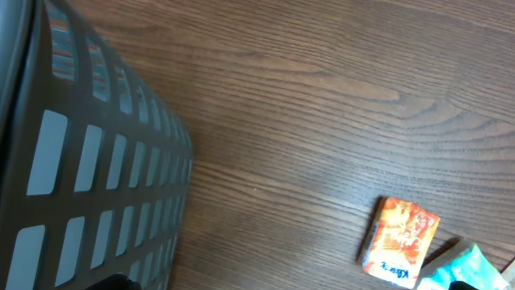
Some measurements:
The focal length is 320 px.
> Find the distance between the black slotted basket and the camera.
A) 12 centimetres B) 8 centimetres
A
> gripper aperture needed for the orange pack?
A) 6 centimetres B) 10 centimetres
A
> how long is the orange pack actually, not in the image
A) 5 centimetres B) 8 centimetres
B
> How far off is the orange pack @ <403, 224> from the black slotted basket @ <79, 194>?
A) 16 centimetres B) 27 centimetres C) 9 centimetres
B
